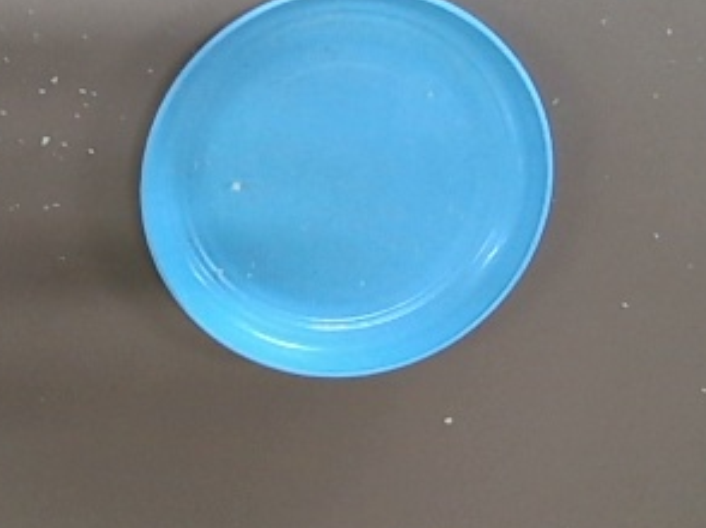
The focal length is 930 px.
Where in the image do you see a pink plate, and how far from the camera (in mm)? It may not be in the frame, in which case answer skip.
skip
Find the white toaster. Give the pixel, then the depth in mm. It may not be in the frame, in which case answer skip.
skip
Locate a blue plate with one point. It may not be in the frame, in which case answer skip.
x=346, y=178
